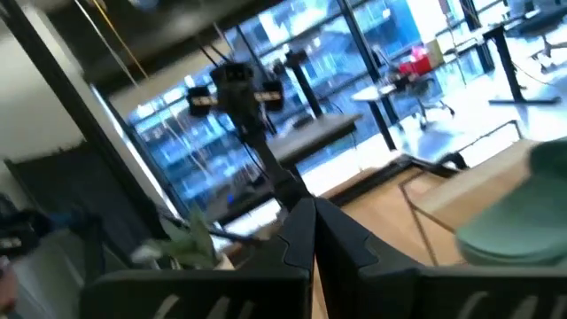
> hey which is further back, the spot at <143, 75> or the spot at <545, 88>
the spot at <143, 75>
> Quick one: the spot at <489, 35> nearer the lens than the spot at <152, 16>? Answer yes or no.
yes
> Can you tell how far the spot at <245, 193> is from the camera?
approx. 1.13m
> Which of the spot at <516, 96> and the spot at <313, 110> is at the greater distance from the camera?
the spot at <516, 96>
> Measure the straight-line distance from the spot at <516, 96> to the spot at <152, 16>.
approx. 3.85m
